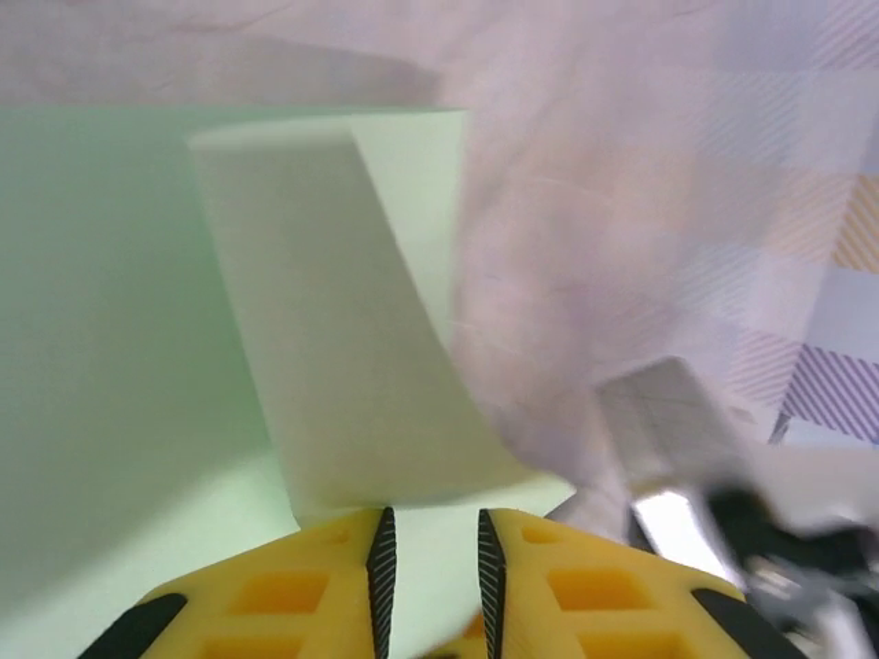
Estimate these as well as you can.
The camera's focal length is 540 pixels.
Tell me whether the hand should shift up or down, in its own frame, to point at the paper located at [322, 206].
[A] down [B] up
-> [B]
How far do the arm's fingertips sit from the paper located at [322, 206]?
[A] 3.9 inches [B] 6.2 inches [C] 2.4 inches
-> [C]
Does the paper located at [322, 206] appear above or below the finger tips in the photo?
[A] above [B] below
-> [A]
